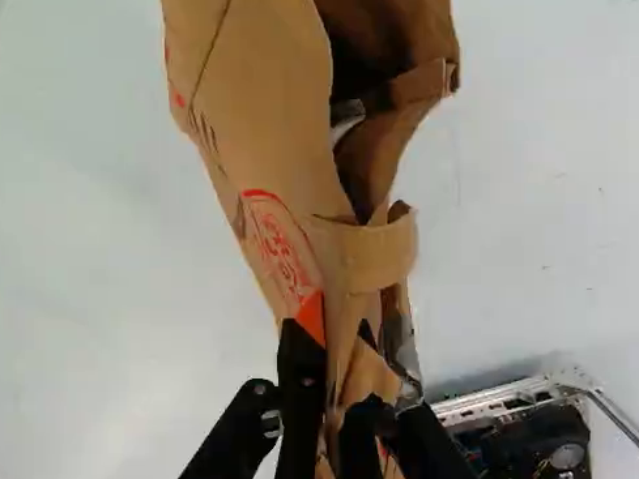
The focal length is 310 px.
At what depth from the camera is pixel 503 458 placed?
490mm

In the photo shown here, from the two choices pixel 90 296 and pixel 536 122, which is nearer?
pixel 536 122

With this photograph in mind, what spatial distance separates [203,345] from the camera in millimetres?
606

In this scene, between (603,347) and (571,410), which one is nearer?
(571,410)

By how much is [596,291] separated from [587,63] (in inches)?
15.05

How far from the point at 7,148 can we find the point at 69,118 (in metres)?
0.129

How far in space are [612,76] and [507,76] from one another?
0.159 metres

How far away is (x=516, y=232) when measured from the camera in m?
0.523

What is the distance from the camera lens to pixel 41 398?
25.97 inches

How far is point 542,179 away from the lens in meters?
0.499

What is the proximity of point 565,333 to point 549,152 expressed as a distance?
344 mm

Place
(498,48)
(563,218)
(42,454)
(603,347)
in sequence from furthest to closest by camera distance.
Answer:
(42,454)
(603,347)
(563,218)
(498,48)

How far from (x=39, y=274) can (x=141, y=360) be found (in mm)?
246

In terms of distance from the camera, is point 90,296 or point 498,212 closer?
point 498,212

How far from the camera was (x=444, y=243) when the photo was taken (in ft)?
1.746

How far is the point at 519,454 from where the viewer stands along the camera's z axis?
47.9cm

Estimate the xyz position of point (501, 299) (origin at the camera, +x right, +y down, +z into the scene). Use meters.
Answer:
(0.332, 0.112, 0.555)

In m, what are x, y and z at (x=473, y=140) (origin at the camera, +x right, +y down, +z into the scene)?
(0.239, -0.153, 0.487)

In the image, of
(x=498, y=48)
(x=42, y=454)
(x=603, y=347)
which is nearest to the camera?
(x=498, y=48)

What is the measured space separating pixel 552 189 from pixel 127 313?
787 mm

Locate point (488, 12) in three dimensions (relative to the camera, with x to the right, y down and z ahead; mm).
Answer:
(235, -316, 442)

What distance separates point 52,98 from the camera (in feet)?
1.630

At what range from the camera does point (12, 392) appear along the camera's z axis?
65.9 cm
